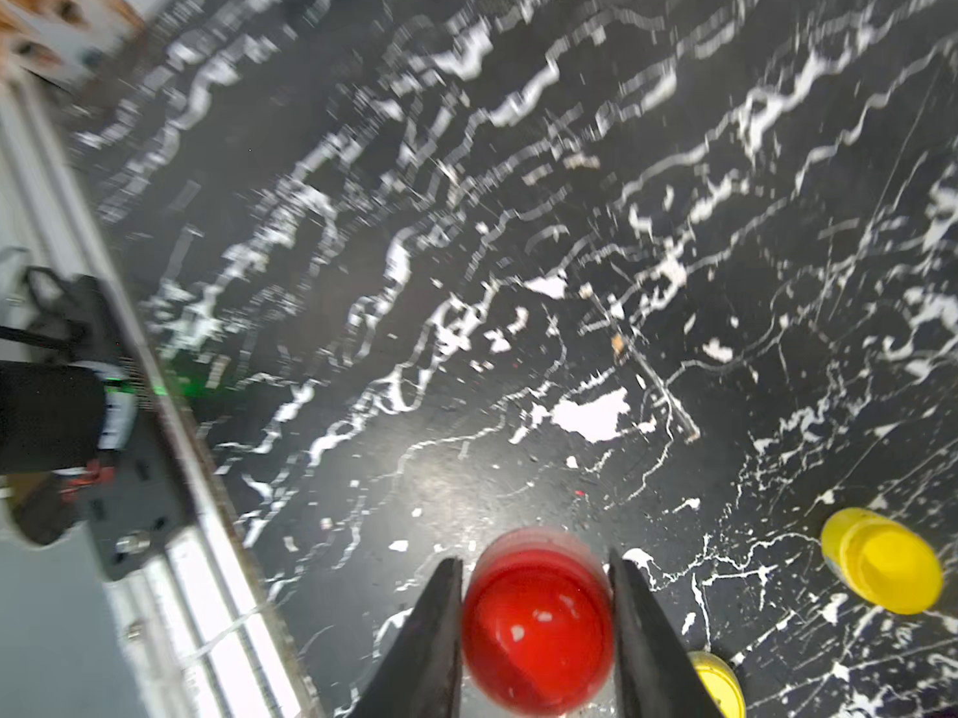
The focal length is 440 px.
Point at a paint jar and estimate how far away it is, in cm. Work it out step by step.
Position in the image: (885, 562)
Endpoints: (864, 598), (898, 523)
Apparent size = √((898 - 864)² + (598 - 523)²) = 82 px
Physical size ≈ 3.2 cm
Distance from the camera = focal length · physical size / apparent size = 440 · 3.2 / 82 = 17.2 cm
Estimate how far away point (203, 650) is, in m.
0.268
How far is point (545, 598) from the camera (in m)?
0.078
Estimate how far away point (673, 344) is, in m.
0.238
